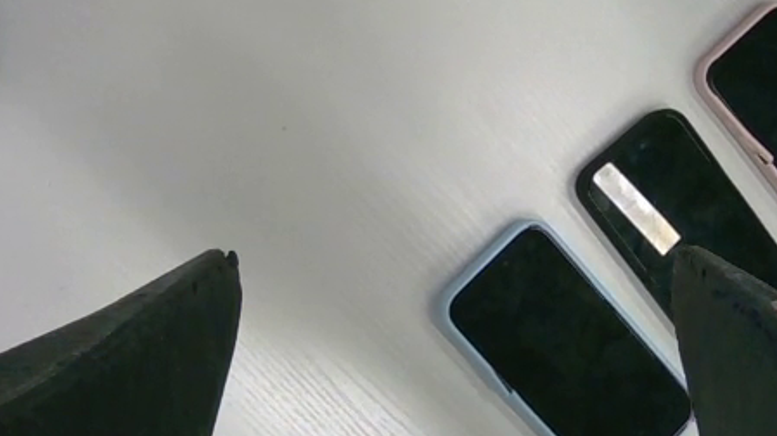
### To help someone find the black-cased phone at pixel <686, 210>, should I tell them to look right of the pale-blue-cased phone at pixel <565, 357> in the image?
yes

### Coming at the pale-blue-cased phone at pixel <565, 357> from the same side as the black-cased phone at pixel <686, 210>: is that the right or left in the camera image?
right

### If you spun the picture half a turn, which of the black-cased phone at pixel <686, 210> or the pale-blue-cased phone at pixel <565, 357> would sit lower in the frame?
the black-cased phone

